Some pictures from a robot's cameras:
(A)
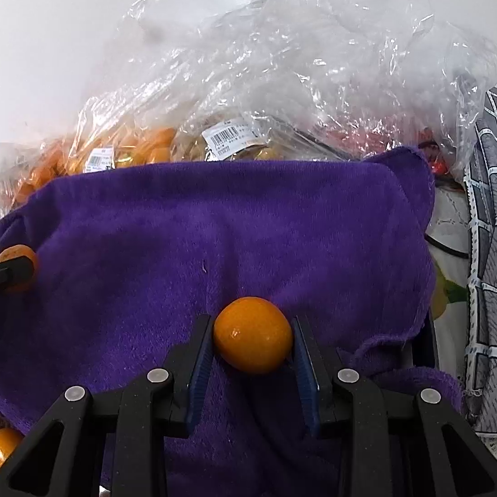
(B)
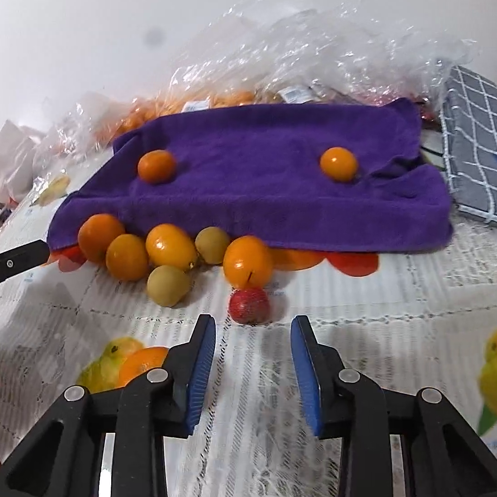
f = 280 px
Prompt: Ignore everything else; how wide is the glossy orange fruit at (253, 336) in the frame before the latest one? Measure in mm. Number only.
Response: 33

